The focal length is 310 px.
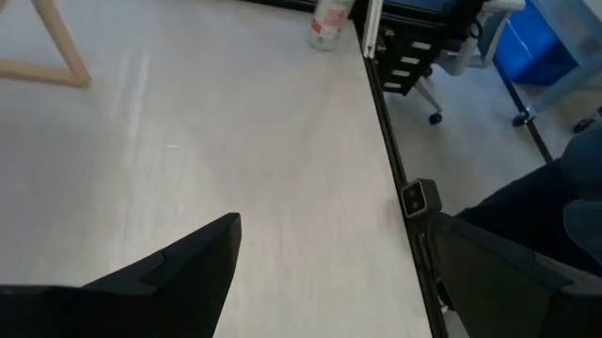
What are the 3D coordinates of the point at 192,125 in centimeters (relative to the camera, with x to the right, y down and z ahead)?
(-15.5, -6.6, 42.4)

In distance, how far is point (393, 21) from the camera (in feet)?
2.136

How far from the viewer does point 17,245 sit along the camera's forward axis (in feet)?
1.011

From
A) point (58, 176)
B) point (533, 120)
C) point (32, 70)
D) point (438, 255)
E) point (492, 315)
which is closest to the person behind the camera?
point (492, 315)

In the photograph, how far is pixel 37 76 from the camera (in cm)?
39.4

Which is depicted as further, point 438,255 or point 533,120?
point 533,120

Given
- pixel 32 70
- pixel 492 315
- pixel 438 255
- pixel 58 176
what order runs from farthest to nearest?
pixel 32 70 → pixel 58 176 → pixel 438 255 → pixel 492 315

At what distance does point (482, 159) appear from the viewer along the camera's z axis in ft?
5.890

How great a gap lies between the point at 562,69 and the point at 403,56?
86.58 inches

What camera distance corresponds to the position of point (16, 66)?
392 mm

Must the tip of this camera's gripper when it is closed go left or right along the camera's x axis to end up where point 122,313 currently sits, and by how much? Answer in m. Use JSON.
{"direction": "left", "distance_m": 0.040}

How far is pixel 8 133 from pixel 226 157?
0.251m

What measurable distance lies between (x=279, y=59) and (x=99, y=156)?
0.317 metres

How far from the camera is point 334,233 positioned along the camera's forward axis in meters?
0.402

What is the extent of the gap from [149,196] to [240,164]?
118 millimetres

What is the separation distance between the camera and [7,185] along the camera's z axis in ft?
1.085

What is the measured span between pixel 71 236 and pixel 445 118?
1962 mm

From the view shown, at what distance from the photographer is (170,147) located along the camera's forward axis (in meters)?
0.400

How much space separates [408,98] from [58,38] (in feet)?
5.982

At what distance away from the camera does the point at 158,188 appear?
0.371 metres

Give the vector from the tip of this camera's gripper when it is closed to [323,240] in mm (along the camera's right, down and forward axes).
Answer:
(15, 69, 283)

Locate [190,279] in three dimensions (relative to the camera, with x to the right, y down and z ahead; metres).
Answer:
(-0.026, 0.025, 0.070)

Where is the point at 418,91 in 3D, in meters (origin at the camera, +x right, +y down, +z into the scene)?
(0.728, -0.515, 1.932)

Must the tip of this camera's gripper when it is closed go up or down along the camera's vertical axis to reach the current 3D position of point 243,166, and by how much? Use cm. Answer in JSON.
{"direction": "up", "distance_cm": 2.7}

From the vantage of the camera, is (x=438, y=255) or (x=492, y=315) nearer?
(x=492, y=315)

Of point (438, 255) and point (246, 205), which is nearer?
point (438, 255)

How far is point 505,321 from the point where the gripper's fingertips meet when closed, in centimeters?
5.6
